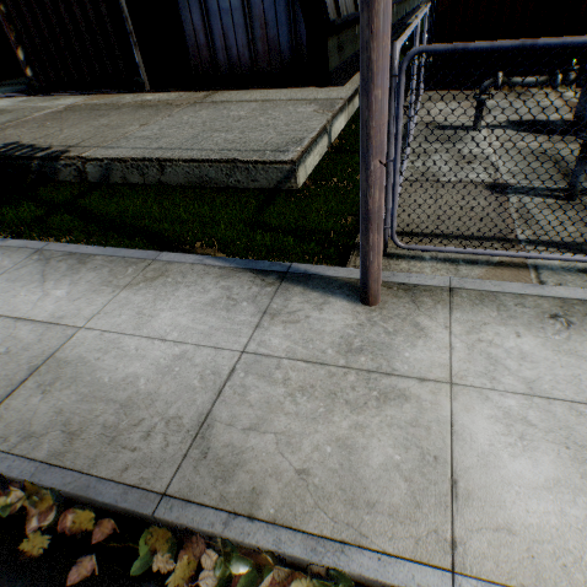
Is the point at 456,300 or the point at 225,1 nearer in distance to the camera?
the point at 456,300

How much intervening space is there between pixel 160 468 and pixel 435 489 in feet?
6.20

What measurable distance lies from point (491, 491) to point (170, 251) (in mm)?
4849

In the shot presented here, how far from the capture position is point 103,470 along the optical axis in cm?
289

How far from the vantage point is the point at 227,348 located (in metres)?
3.75

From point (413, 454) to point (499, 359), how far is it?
1.23 meters

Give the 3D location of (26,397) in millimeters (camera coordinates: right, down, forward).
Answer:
(-2310, 898, 3541)

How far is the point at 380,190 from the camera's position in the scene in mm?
3274

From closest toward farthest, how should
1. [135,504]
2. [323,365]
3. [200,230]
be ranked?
[135,504], [323,365], [200,230]

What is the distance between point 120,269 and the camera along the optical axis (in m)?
5.11

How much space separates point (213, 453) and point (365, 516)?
1.15 metres

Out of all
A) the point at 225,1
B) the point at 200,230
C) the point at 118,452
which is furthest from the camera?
the point at 225,1

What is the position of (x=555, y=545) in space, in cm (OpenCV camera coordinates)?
(149, 143, 218)

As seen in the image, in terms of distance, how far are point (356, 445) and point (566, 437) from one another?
4.80ft

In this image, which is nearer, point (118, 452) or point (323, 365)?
point (118, 452)

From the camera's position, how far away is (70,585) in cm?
252

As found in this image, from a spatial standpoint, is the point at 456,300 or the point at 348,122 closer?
the point at 456,300

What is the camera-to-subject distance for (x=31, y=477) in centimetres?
292

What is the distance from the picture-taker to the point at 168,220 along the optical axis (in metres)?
6.21

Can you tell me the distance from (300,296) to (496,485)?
2486mm

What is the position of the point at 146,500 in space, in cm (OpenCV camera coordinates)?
(-97, 137, 268)

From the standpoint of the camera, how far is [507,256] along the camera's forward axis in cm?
421

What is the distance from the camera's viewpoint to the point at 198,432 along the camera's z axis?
3050 millimetres
